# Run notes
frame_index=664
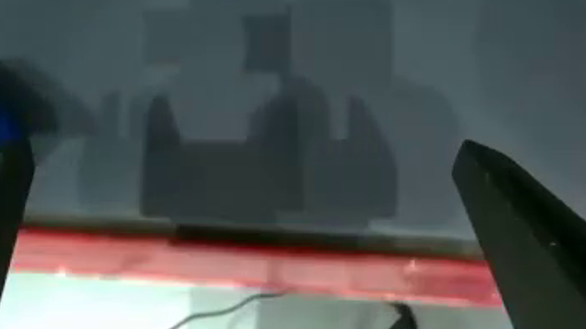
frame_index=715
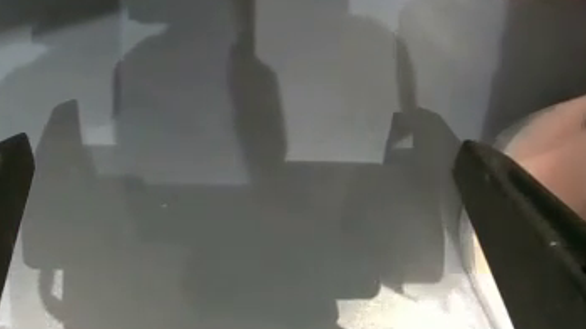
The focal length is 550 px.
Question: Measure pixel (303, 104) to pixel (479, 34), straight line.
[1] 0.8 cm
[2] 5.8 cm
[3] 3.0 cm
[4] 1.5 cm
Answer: 2

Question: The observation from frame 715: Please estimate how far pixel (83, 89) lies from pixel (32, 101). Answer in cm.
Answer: 1.6 cm.

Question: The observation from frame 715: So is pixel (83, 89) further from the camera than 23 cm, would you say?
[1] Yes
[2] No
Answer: 2

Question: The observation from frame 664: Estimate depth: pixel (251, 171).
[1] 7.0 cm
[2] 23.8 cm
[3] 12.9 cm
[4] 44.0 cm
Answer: 2

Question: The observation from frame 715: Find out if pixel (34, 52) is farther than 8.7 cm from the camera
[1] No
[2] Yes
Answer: 2

